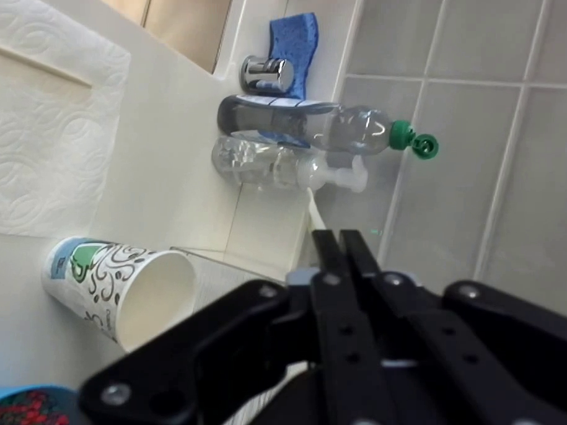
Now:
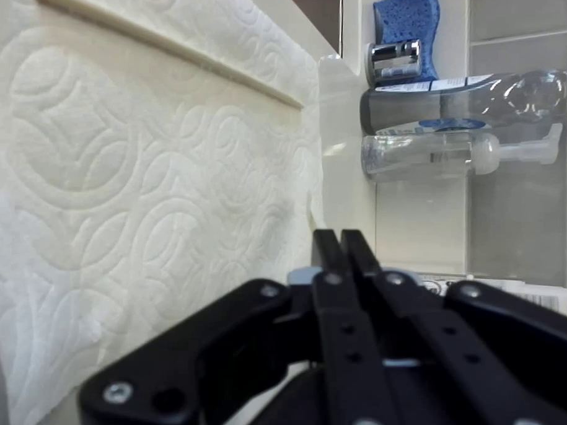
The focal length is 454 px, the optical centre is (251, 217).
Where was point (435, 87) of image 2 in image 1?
[275, 102]
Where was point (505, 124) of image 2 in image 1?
[331, 149]
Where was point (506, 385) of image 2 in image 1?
on the gripper
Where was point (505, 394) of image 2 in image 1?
on the gripper
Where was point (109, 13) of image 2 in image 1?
out of view
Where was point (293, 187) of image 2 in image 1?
[61, 147]
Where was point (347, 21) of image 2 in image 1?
[228, 31]
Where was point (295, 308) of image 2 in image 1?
on the gripper
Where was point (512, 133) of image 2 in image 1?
[332, 158]
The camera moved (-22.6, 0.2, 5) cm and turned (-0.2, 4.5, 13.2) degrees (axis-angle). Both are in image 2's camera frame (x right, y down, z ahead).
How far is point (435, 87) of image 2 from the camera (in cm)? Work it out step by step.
Match in image 1: (275, 102)
Lens distortion: small
With the camera's turn undone = (275, 102) rotated by (0.2, -4.5, -13.2) degrees = (213, 102)
Shift in x = 213 − 435 = -222 px
Pixels from centre = 213 − 251 = -38 px
Depth = (focal length × move right − pixels from centre × move ahead) / shift = (454 × (-22.6) − (-38) × 5) / (-222) = (-10260.4 − (-190)) / (-222) = -10070.4 / (-222) = 45.4 cm
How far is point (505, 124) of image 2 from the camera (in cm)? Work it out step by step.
Match in image 1: (331, 149)
Lens distortion: small
With the camera's turn undone = (331, 149) rotated by (0.2, -4.5, -13.2) degrees = (277, 136)
Shift in x = 277 − 505 = -228 px
Pixels from centre = 277 − 251 = 26 px
Depth = (focal length × move right − pixels from centre × move ahead) / shift = (454 × (-22.6) − 26 × 5) / (-228) = (-10260.4 − 130) / (-228) = -10390.4 / (-228) = 45.6 cm
